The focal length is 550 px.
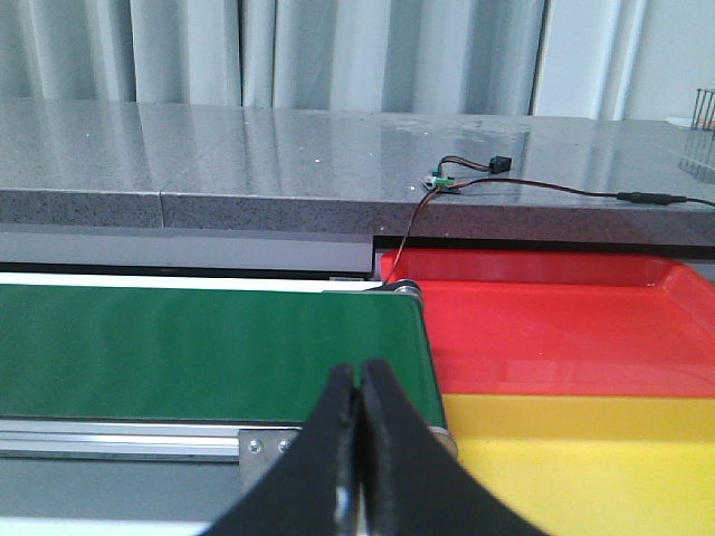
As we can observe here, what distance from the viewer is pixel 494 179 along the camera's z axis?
635mm

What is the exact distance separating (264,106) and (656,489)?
95.8cm

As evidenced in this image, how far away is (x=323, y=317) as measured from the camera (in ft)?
1.282

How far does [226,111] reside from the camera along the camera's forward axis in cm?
104.9

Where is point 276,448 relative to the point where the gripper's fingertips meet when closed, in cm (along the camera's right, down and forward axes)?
(-4.4, 7.0, 17.3)

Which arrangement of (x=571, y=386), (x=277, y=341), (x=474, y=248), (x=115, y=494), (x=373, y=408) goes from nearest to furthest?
1. (x=373, y=408)
2. (x=115, y=494)
3. (x=277, y=341)
4. (x=571, y=386)
5. (x=474, y=248)

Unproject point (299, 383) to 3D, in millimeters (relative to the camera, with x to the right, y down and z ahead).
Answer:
(-32, 75, 321)

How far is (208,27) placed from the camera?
41.25 inches

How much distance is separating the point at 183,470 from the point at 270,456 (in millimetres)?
50

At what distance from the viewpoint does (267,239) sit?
0.591 meters

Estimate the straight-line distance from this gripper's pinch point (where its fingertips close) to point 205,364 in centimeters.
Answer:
24.1

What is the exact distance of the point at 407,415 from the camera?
8.9cm

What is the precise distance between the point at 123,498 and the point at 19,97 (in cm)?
107.3

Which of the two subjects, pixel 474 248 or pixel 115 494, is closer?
pixel 115 494

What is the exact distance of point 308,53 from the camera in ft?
3.567

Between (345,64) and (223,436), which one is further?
(345,64)

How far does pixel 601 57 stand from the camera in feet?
3.466

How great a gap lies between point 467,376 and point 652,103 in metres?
0.907

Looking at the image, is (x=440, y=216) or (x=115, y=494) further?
(x=440, y=216)

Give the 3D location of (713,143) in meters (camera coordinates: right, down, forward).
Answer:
(0.584, -0.182, 0.903)

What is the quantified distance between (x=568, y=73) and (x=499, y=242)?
0.640 metres

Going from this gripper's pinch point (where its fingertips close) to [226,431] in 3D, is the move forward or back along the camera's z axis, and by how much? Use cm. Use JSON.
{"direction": "forward", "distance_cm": 17.3}

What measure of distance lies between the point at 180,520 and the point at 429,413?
155mm

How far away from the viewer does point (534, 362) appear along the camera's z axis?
463mm

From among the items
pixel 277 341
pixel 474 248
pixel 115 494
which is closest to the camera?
pixel 115 494

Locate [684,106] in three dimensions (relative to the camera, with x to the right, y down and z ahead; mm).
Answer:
(648, -291, 1090)

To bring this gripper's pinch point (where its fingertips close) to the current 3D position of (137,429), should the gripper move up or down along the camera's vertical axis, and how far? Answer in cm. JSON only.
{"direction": "down", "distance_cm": 5.9}
